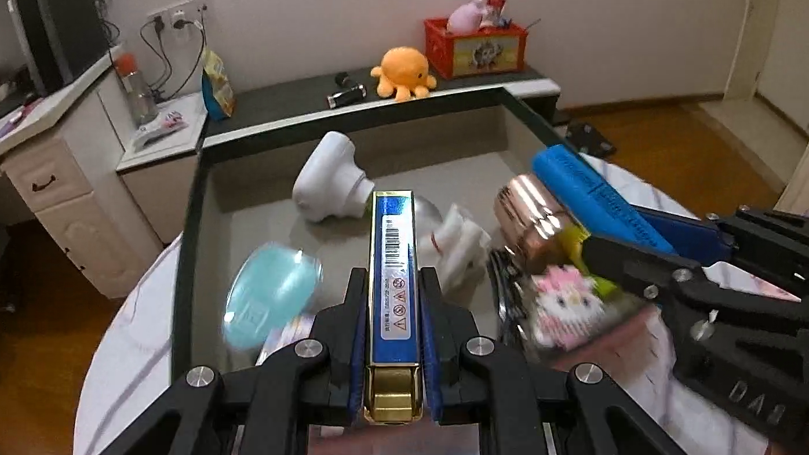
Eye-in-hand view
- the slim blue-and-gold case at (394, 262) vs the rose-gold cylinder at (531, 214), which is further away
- the rose-gold cylinder
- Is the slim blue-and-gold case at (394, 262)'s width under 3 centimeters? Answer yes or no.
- yes
